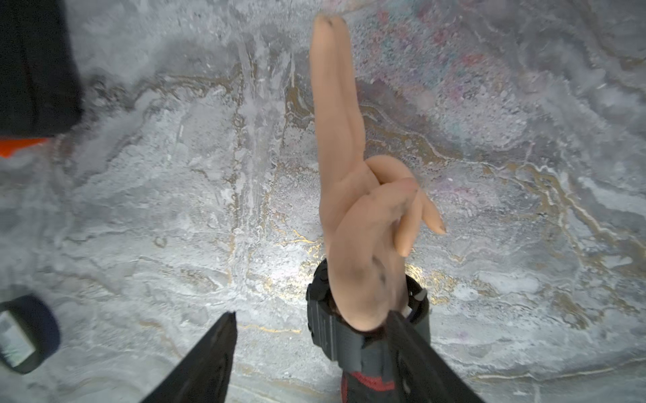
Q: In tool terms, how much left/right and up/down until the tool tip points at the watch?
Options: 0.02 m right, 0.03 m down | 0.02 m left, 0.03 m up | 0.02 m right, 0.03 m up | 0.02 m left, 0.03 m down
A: 0.02 m right, 0.03 m down
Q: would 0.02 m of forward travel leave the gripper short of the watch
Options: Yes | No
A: No
